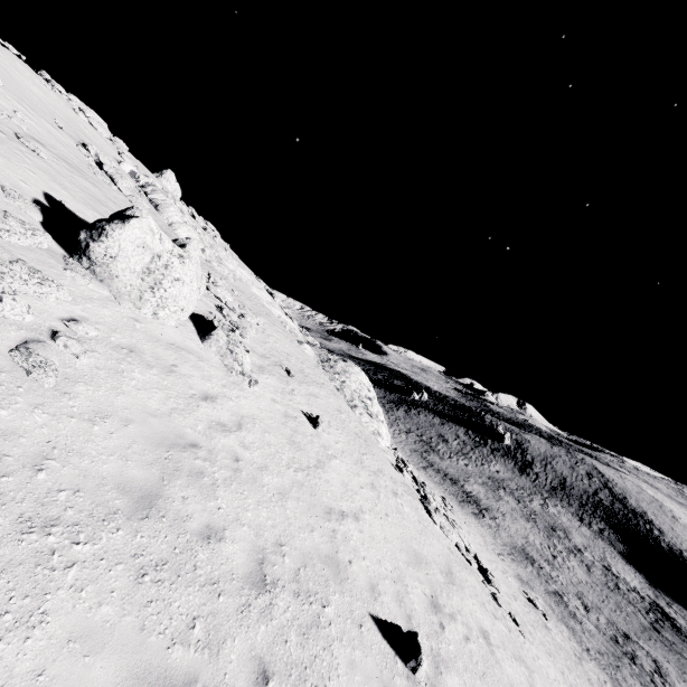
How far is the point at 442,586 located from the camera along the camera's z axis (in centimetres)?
1093

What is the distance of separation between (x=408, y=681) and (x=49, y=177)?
56.8 ft

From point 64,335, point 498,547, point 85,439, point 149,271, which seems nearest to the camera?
point 85,439

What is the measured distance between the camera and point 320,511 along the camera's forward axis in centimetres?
908

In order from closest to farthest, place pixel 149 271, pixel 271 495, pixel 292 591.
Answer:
pixel 292 591 → pixel 271 495 → pixel 149 271

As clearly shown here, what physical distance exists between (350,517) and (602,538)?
7074cm

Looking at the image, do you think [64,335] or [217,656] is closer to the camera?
[217,656]

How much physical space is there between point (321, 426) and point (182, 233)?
51.9ft

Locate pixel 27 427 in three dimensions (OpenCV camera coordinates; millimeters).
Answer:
(-4456, 1198, 5119)

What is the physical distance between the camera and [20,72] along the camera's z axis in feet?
64.0

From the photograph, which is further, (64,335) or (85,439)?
(64,335)

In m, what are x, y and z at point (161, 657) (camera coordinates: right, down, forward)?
(-2.06, 3.56, 4.09)

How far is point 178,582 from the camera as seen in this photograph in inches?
194

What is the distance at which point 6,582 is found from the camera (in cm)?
365

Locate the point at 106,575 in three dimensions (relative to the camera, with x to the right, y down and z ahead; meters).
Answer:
(-2.85, 2.80, 4.36)

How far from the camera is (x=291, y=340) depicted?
23.8m

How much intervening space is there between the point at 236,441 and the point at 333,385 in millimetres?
14767

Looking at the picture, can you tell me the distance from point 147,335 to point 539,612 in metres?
30.9

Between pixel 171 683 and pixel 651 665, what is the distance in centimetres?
4283

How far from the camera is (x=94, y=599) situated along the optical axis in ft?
13.4

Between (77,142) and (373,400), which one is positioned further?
(373,400)

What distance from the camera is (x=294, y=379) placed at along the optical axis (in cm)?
1696

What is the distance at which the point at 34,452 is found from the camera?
4912 millimetres
